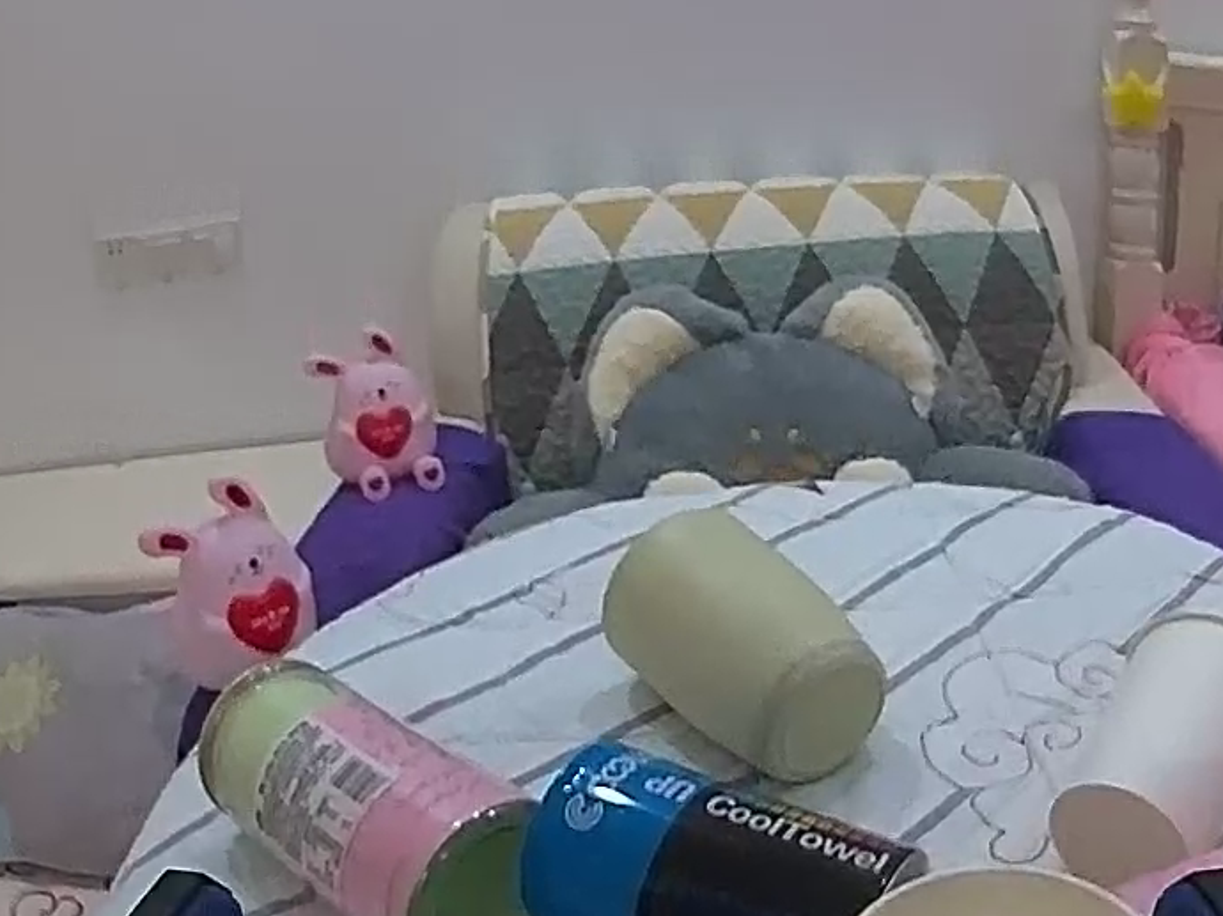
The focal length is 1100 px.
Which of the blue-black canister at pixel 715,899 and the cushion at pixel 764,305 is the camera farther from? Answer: Between the blue-black canister at pixel 715,899 and the cushion at pixel 764,305, the greater distance from the camera belongs to the cushion.
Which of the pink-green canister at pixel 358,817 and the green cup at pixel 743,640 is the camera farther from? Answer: Between the pink-green canister at pixel 358,817 and the green cup at pixel 743,640, the greater distance from the camera belongs to the green cup.
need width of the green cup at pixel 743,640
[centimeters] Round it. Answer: To grasp the green cup at pixel 743,640, the gripper must open about 7 cm.
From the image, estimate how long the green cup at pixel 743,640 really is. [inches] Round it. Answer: The real-world length of the green cup at pixel 743,640 comes to approximately 5 in.
